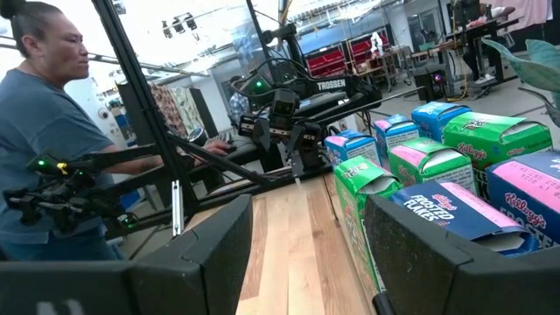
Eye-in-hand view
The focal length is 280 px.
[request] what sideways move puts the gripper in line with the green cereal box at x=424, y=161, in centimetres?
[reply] For the green cereal box at x=424, y=161: 10.4 centimetres to the right.
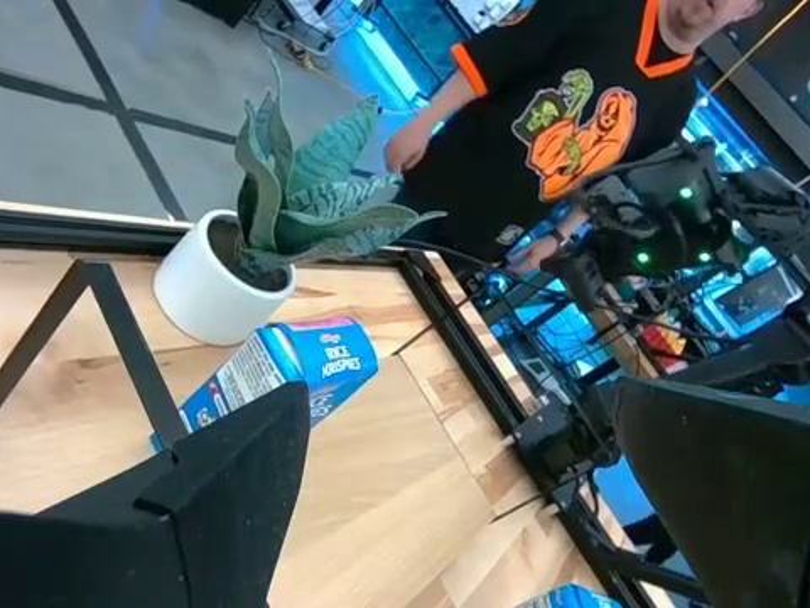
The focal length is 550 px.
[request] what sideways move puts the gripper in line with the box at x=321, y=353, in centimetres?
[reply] For the box at x=321, y=353: 5.7 centimetres to the left.
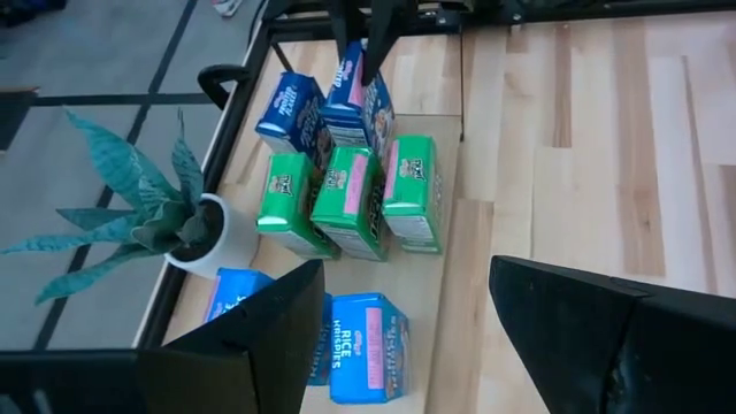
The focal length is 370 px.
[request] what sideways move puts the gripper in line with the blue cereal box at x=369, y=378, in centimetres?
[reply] For the blue cereal box at x=369, y=378: 1.2 centimetres to the left.
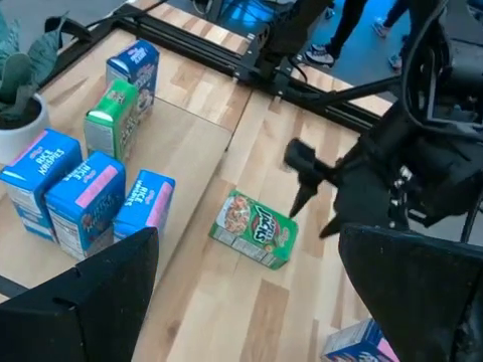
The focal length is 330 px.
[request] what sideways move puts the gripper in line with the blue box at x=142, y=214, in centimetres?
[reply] For the blue box at x=142, y=214: 8.5 centimetres to the left.
